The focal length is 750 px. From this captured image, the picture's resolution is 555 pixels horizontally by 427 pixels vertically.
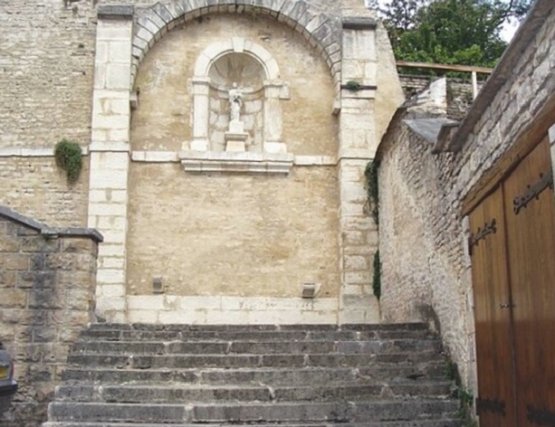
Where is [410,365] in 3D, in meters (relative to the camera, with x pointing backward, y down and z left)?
(-7.13, 1.45, -1.26)

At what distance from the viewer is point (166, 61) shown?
478 inches

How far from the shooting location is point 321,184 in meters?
11.9

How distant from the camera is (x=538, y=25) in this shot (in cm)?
437

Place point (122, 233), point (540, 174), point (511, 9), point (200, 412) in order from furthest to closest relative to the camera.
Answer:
1. point (511, 9)
2. point (122, 233)
3. point (200, 412)
4. point (540, 174)

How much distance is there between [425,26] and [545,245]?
1491cm

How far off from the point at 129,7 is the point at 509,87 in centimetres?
822

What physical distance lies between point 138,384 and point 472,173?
11.5 feet

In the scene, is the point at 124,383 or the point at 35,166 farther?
the point at 35,166

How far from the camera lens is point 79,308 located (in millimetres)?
7419

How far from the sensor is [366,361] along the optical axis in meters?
7.24

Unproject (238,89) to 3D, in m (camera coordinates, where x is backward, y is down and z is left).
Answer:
(-12.37, -2.05, 0.64)

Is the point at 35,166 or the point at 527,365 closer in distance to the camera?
the point at 527,365

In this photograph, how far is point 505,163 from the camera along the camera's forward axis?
5052mm

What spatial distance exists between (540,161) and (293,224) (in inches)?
294

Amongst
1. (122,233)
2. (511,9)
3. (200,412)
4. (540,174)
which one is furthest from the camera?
(511,9)

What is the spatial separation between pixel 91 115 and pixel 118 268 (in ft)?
8.08

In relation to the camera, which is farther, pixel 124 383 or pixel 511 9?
pixel 511 9

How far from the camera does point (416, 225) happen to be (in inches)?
341

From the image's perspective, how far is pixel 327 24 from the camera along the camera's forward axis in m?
12.2

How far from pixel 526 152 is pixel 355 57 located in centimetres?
776

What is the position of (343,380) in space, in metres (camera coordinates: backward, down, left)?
(-6.94, 1.54, -0.61)

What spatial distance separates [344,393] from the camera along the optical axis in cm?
669
